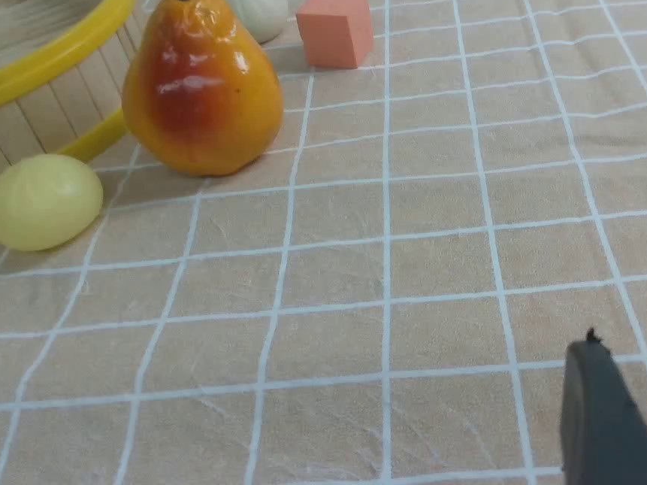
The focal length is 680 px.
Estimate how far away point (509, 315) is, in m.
0.27
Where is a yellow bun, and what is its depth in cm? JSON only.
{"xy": [42, 201], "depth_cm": 32.4}
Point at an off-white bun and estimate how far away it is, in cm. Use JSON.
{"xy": [257, 6], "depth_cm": 44.8}
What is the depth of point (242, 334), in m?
0.28
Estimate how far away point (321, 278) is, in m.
0.30
